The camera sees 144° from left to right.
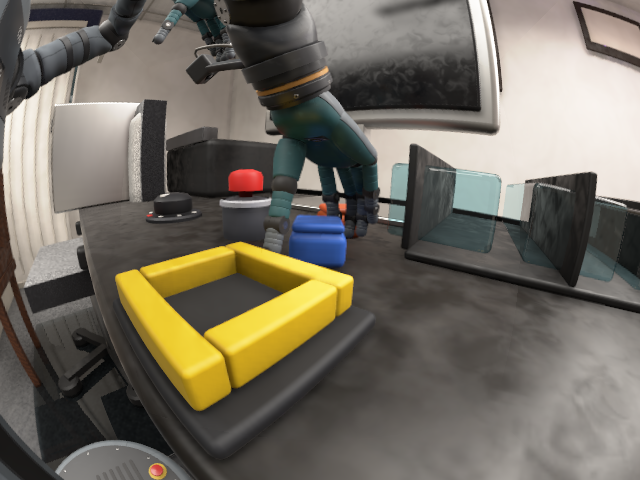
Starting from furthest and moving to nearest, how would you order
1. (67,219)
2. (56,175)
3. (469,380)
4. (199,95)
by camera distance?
(199,95)
(67,219)
(56,175)
(469,380)

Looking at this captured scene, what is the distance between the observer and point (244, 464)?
0.061 m

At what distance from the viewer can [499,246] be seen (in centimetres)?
30.7

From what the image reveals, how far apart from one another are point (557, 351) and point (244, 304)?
208mm

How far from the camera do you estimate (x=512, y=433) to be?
0.063 m

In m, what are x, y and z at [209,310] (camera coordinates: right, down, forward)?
(-0.063, 0.040, 0.132)

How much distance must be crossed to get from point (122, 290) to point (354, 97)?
0.567 metres

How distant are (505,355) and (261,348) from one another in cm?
13.9

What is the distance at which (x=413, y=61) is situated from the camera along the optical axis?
41.4cm

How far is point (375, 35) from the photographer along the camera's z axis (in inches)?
17.37

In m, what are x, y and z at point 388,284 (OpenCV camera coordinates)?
(0.060, 0.039, 0.215)

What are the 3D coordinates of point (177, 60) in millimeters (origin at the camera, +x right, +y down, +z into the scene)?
(-1671, -2104, 2133)

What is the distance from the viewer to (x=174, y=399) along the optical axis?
73mm

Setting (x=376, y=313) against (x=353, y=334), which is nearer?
(x=353, y=334)

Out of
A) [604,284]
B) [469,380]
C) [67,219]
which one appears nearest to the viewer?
[469,380]

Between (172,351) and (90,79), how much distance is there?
3.074m

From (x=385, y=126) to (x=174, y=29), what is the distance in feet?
10.639

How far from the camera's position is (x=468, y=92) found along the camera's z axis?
1.217 ft

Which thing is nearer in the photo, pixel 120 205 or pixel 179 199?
pixel 179 199

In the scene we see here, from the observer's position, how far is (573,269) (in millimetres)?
163

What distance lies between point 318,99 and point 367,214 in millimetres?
142

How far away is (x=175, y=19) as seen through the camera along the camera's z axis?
0.681ft
